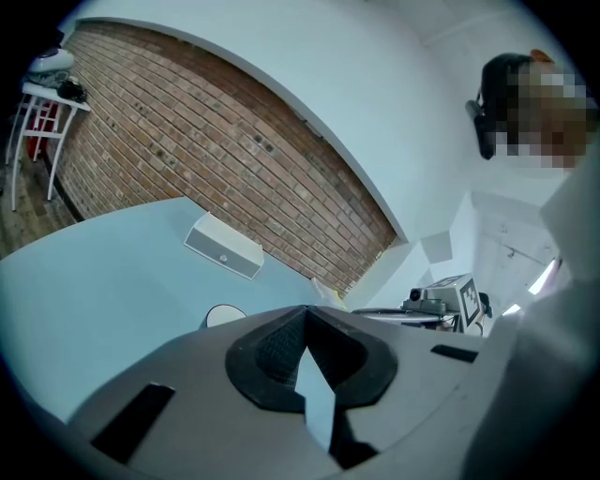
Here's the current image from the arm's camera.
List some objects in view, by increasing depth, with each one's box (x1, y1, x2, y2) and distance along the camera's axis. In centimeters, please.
1. black camera: [410, 289, 426, 302], 17.1 cm
2. white stool: [202, 305, 246, 328], 17.2 cm
3. white drawer box: [185, 213, 264, 279], 36.2 cm

